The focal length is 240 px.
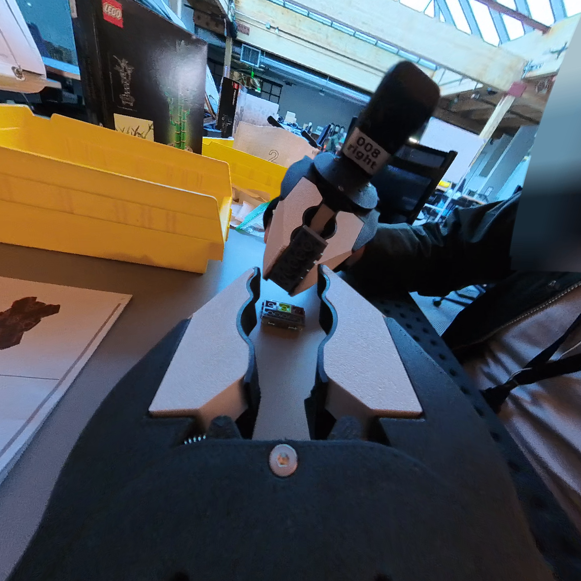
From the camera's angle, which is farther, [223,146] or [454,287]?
[223,146]

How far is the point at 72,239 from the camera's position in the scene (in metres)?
0.259

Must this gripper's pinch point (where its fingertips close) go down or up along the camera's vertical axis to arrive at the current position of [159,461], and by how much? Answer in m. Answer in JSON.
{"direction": "down", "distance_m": 0.050}

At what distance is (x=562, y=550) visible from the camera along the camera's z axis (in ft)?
0.479

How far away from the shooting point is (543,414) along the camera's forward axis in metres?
0.263

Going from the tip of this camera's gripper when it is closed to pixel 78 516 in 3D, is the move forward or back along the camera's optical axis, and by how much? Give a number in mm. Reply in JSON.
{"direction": "back", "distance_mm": 107}

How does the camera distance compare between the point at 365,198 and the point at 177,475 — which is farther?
the point at 365,198

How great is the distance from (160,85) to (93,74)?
3.79 inches

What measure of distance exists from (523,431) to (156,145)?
0.619 m

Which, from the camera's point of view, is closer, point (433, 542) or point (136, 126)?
point (433, 542)

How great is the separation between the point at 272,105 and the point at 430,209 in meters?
3.489

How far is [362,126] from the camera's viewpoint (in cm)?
20.6

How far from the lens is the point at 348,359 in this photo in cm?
7.7

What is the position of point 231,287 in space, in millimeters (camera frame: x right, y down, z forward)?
(-27, -1, 112)

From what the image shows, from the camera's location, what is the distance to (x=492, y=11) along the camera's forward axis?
461.2 cm

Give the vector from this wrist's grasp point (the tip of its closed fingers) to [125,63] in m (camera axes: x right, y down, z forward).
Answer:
(-0.250, -0.331, 0.218)

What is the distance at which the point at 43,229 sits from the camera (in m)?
0.248

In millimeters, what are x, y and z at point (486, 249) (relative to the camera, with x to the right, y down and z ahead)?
(289, -60, 359)

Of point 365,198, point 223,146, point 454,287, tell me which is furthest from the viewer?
point 223,146

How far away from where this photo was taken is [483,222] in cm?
37.5

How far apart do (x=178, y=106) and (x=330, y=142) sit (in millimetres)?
2964

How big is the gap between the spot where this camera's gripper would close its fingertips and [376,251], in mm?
246

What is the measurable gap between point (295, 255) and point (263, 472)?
0.384 ft

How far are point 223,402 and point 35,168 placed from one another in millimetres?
285

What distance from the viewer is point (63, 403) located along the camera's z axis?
154 mm

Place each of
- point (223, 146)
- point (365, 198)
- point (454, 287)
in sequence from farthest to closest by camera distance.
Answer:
point (223, 146) > point (454, 287) > point (365, 198)

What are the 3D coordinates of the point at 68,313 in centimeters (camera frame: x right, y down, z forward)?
(-18.9, 2.0, 20.7)
